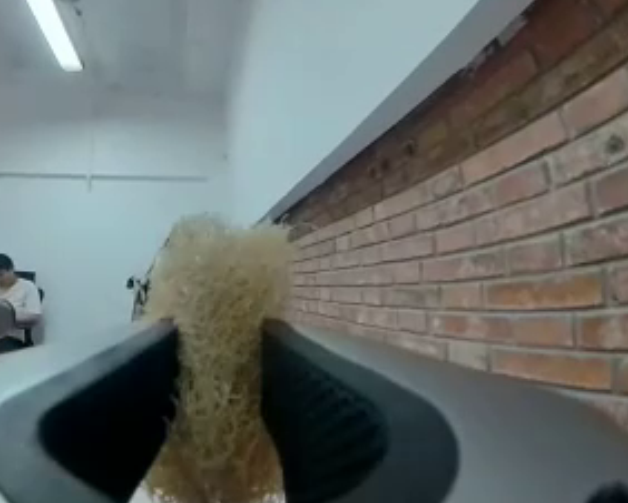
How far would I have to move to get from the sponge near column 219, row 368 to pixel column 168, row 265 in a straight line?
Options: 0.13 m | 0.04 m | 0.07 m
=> 0.04 m
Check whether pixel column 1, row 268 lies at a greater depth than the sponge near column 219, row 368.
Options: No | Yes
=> Yes
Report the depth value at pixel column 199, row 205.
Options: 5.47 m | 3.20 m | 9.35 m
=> 3.20 m
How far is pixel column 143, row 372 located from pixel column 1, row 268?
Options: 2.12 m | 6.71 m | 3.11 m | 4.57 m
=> 3.11 m
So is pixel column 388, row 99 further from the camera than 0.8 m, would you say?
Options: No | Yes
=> No
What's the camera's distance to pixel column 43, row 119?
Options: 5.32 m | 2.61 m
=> 2.61 m
